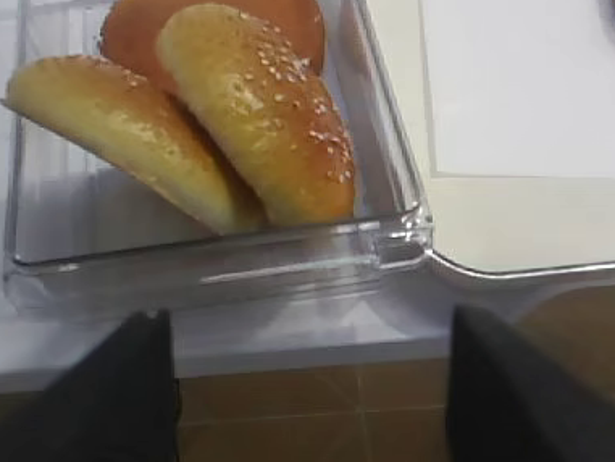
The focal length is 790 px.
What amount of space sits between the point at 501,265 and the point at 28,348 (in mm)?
172

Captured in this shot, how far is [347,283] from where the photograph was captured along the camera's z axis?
283 mm

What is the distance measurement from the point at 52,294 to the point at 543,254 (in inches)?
6.96

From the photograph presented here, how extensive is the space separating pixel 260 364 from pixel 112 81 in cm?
11.1

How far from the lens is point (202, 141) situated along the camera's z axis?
9.46 inches

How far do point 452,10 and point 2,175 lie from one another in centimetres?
21.5

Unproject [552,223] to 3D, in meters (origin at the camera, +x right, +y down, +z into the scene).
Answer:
(0.095, -0.003, 0.307)

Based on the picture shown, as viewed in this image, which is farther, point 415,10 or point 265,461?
point 265,461

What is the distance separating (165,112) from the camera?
236 millimetres

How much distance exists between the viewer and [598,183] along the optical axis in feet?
1.044

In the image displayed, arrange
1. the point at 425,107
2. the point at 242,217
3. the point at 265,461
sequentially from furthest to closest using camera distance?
1. the point at 265,461
2. the point at 425,107
3. the point at 242,217

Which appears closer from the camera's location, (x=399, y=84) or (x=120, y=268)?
(x=120, y=268)

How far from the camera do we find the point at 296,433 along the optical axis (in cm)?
109.3

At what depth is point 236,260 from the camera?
0.250 metres

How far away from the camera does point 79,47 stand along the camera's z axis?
0.358 metres

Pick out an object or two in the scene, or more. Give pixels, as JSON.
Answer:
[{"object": "clear box", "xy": [44, 152]}]

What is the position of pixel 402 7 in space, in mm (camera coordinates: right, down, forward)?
(45, -106, 373)

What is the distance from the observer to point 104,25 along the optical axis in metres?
0.324
